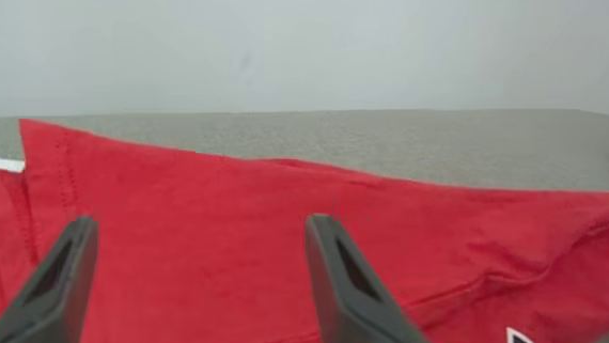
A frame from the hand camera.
| far object point (603, 291) vs point (224, 268) | Point (603, 291). |
| estimated 3D distance, point (10, 107) to point (418, 115) | 39.6 centimeters. |
| point (287, 91) distance to camera | 62.6 centimeters. |
| sensor-to-point (584, 73) distance | 83.2 centimeters. |
| est. distance point (287, 91) to point (584, 73) | 46.5 centimeters. |
| depth of point (361, 17) | 62.6 centimeters. |
| distance camera to point (10, 107) | 48.1 centimeters. |
| point (418, 115) distance to camera | 50.3 centimeters. |
